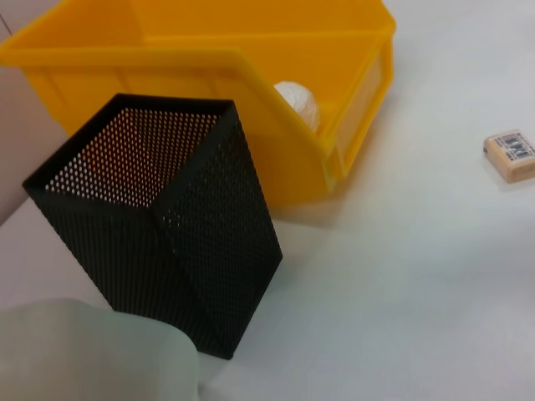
Query: To place the bin at column 160, row 164 at the eraser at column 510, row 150, which direction across the image would it travel, left or right?
Result: right
Query: Can you confirm whether the bin at column 160, row 164 is wider than 0.06m?
Result: yes
